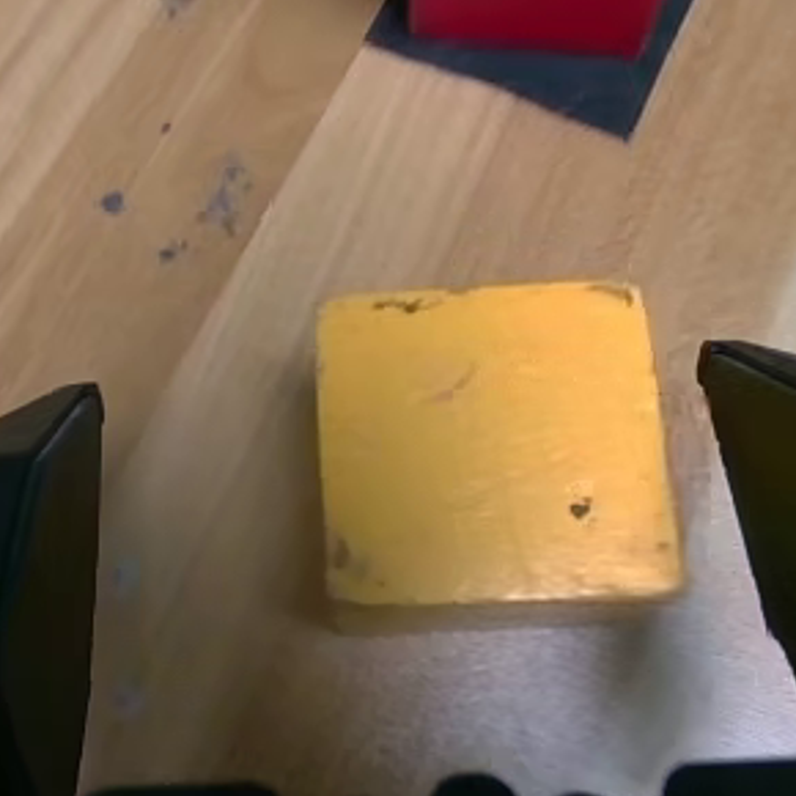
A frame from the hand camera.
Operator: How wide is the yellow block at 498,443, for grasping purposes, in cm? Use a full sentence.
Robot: The width of the yellow block at 498,443 is 4 cm.
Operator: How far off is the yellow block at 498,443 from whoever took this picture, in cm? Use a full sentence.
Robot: The distance between the lens and the yellow block at 498,443 is 13 cm.
